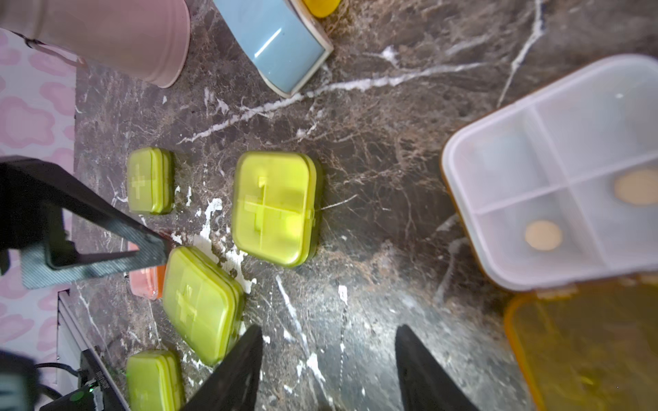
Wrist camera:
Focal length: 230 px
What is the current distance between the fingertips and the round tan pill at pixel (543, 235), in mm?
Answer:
Around 91 mm
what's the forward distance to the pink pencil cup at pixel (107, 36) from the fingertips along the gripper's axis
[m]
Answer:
Around 0.177 m
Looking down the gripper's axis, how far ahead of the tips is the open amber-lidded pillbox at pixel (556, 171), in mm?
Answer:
Around 18 mm
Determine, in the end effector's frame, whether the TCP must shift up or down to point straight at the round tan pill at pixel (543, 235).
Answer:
Up
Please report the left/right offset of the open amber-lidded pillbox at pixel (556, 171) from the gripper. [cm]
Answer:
Right by 8.2 cm
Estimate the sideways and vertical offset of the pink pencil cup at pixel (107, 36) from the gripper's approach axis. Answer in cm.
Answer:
Left by 19.3 cm and up by 12.2 cm
